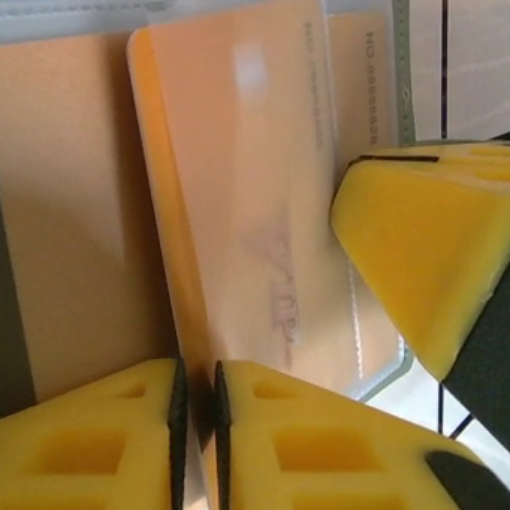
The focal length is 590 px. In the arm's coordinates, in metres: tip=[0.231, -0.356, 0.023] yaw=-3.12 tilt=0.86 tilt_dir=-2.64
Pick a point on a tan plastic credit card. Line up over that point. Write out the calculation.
Tan plastic credit card: pixel (241, 198)
Going straight down, the gripper lands at: (200, 385)
Gap right in the image ≈ 0.012 m
Gap up in the image ≈ 0.029 m
Image right, in the arm's axes = (cos(yaw), sin(yaw)) = (cos(-3.12), sin(-3.12)) = (-1.000, -0.022)
Image up, in the arm's axes = (-sin(yaw), cos(yaw)) = (0.022, -1.000)
Move = gap right · image right + gap up · image up = 0.012 · (-1.000, -0.022) + 0.029 · (0.022, -1.000) = (-0.011, -0.029) m
New position = tip + move = (0.231, -0.356) + (-0.011, -0.029) = (0.220, -0.385) m
Length of the move = √((-0.011)² + (-0.029)²) = 0.031 m
Lined up before moving (within 0.02 m)? 0.031 ≥ 0.02, so no
